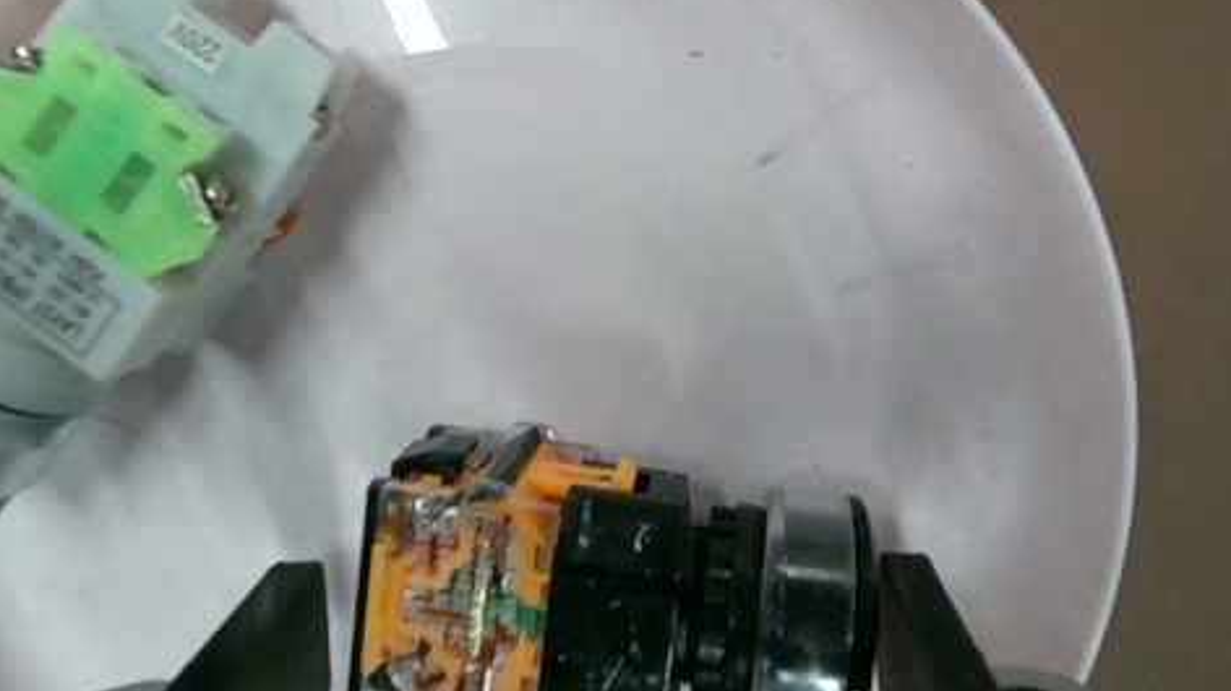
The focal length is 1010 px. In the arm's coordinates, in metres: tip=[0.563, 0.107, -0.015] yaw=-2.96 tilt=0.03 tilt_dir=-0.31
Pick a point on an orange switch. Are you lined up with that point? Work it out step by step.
Orange switch: pixel (614, 603)
Where the gripper would land: (607, 586)
Gap right in the picture ≈ 0.005 m
Gap up in the picture ≈ 0.014 m
Picture right, in the arm's axes = (cos(yaw), sin(yaw)) = (cos(-2.96), sin(-2.96)) = (-0.984, -0.181)
Picture up, in the arm's axes = (-sin(yaw), cos(yaw)) = (0.181, -0.984)
Move = gap right × picture right + gap up × picture up = 0.005 × (-0.984, -0.181) + 0.014 × (0.181, -0.984) = (-0.002, -0.015) m
New position = tip + move = (0.563, 0.107) + (-0.002, -0.015) = (0.561, 0.092) m
Length of the move = √((-0.002)² + (-0.015)²) = 0.015 m
Lined up (within 0.02 m)? 0.015 < 0.02, so yes
